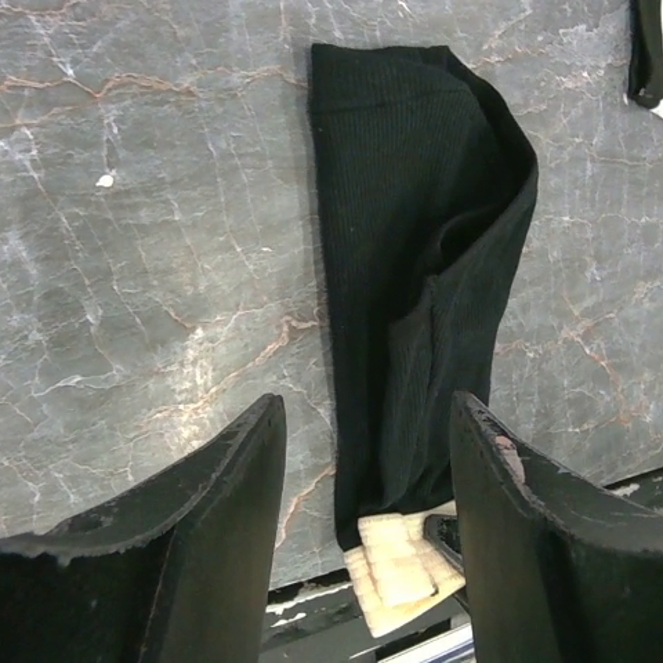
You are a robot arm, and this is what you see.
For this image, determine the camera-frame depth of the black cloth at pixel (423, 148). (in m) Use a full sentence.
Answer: The estimated depth of the black cloth at pixel (423, 148) from the camera is 0.241 m.
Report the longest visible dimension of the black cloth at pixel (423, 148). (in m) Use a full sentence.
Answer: In real life, the black cloth at pixel (423, 148) is about 0.192 m long.
